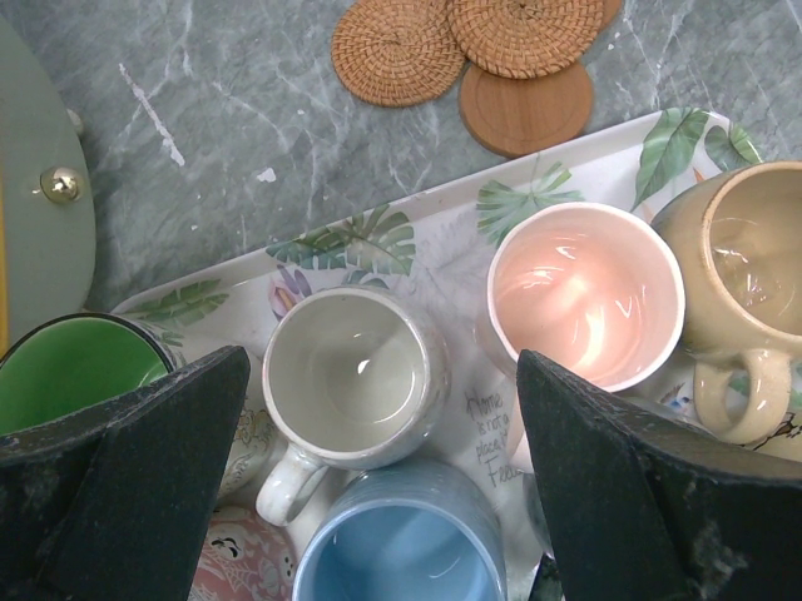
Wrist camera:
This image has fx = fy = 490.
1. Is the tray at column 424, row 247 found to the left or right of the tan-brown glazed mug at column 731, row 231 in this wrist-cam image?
left
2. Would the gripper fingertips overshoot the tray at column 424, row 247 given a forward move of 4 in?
no
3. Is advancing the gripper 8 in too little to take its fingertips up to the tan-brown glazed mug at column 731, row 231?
no
